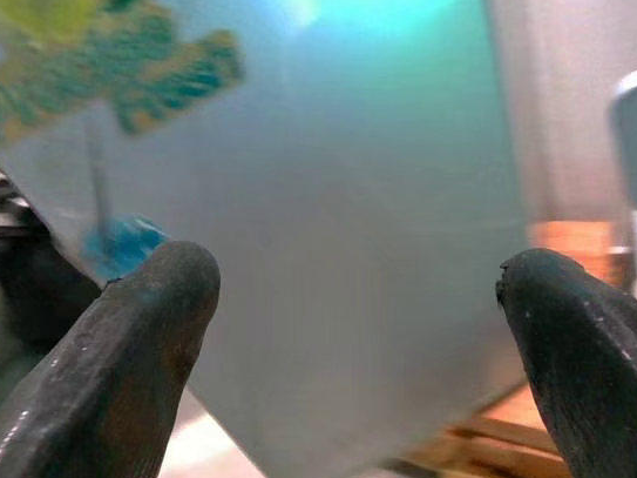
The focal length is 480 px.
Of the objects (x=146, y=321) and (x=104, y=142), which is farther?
(x=104, y=142)

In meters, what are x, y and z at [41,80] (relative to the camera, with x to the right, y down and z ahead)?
(-0.195, -0.112, 0.336)

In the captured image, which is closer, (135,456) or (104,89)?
(135,456)

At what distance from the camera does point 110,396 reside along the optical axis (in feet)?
0.197

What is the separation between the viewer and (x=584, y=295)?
0.075 m

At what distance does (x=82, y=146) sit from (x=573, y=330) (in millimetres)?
368

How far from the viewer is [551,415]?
0.081 m

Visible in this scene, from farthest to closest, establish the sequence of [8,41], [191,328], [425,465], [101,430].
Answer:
[425,465]
[8,41]
[191,328]
[101,430]

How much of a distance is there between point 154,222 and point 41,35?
151mm

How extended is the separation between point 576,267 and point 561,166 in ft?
3.016

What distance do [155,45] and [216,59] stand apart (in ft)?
0.140

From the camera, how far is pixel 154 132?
362 mm

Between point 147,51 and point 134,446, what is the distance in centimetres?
33.2

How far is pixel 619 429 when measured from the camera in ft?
0.209

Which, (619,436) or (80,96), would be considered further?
(80,96)

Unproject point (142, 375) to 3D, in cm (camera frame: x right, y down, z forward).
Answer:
(-2.5, 1.9, 6.7)

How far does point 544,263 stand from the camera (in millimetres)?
88

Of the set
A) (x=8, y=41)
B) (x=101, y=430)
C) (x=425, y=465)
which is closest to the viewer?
(x=101, y=430)

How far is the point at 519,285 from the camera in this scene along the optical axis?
0.296ft

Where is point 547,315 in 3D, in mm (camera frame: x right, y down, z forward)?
(39, 13, 81)

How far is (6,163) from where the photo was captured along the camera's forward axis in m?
0.357

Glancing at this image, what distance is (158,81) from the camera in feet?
1.142

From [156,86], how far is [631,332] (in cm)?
35.0
